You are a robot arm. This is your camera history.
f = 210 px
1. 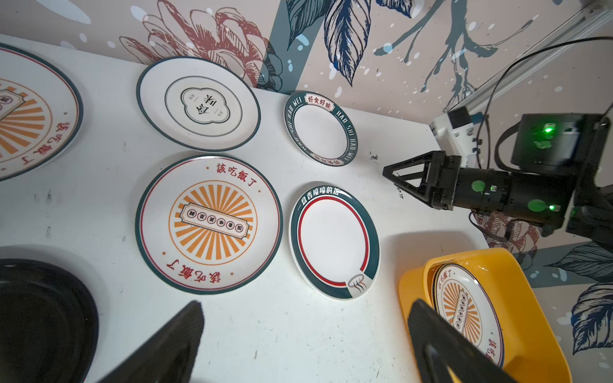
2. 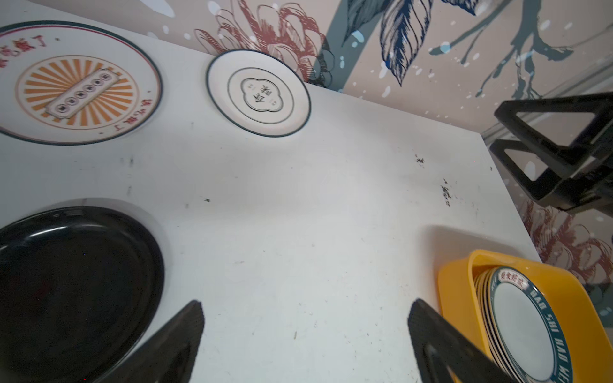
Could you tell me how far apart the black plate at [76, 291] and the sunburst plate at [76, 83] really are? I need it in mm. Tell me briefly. approx 238 mm
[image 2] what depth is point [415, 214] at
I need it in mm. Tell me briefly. It's about 427 mm away.
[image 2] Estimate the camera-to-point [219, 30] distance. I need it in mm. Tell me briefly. About 367 mm.
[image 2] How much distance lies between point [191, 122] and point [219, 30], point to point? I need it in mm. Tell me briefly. Somewhere around 171 mm.
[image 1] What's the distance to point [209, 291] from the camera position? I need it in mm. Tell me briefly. I'd say 250 mm.
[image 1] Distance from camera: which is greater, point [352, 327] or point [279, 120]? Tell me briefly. Point [279, 120] is further away.
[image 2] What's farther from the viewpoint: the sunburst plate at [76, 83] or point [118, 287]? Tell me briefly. The sunburst plate at [76, 83].
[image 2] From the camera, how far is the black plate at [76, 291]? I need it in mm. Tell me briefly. Around 194 mm.
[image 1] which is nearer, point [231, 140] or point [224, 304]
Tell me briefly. It looks like point [224, 304] is nearer.
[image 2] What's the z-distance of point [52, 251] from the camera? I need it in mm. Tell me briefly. Maybe 196 mm.
